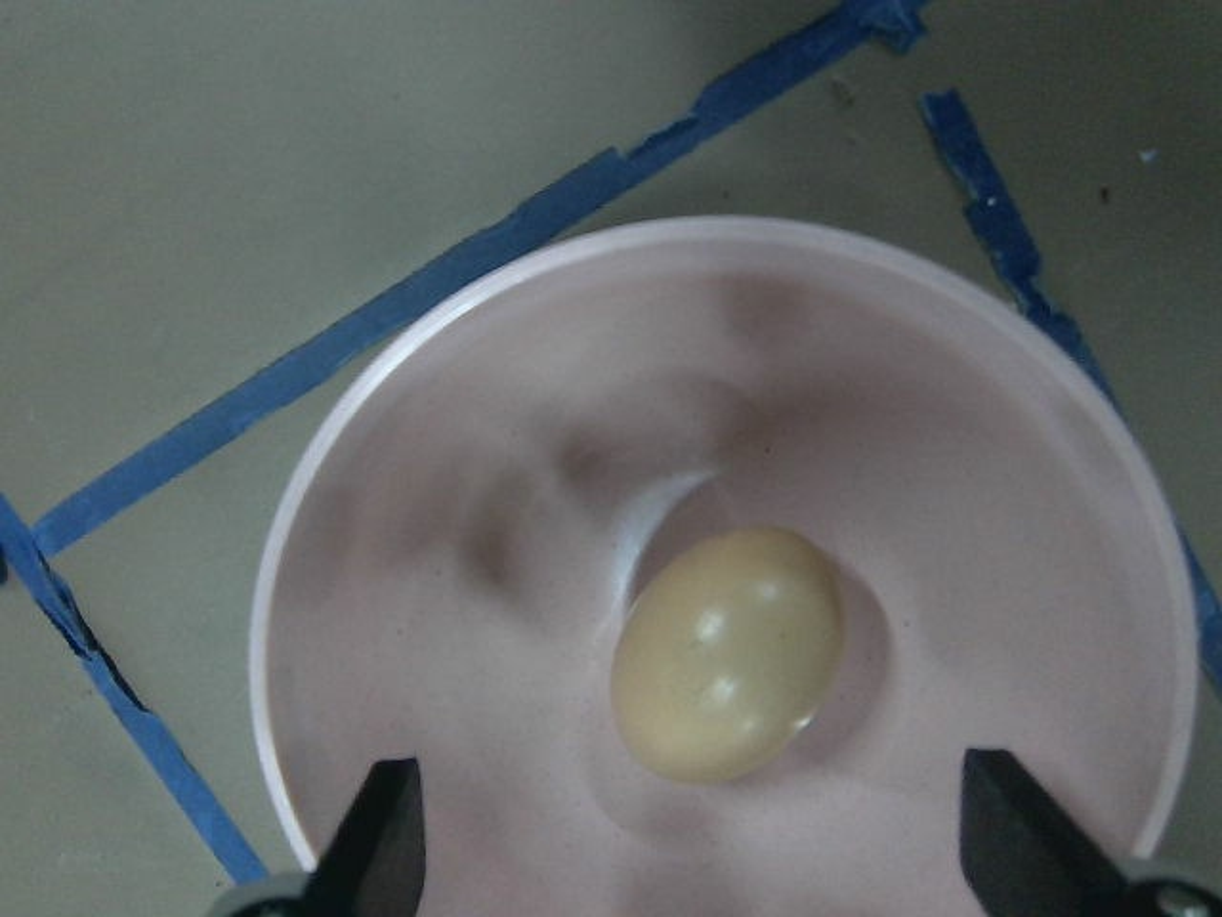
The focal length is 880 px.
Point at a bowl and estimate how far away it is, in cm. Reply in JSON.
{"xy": [642, 390], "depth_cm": 18.5}
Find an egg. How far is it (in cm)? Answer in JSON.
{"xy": [732, 640], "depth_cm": 17.1}
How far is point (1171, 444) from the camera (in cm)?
19.6
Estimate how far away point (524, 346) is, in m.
0.16
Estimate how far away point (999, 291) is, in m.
0.19
